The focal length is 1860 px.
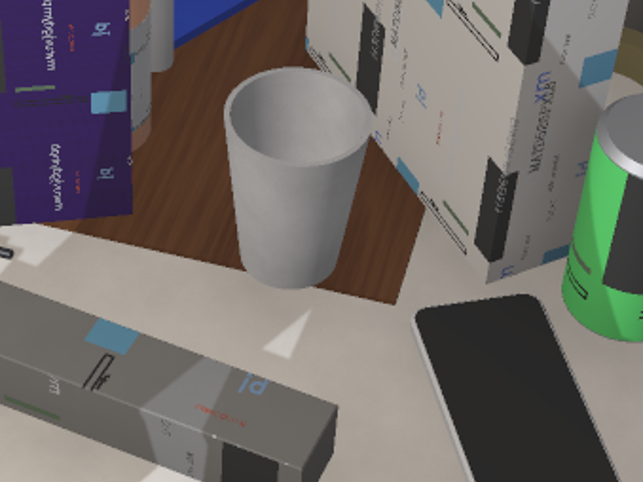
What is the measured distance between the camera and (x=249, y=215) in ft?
3.098

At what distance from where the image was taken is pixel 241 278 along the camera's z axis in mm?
986

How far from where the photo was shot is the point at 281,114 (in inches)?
38.03

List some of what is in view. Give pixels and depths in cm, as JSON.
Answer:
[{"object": "box", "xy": [126, 389], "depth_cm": 87.8}, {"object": "cup", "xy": [293, 196], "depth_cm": 91.8}]

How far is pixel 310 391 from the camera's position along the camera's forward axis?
934 mm

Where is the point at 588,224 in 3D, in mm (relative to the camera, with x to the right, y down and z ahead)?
(134, -8, 932)

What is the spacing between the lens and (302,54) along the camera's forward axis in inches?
43.87

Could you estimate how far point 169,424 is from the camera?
87.0 cm

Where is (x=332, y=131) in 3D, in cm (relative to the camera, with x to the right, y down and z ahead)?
(0.6, -5.7, 96.6)

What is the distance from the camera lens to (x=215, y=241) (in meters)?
1.000

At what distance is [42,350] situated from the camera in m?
0.893
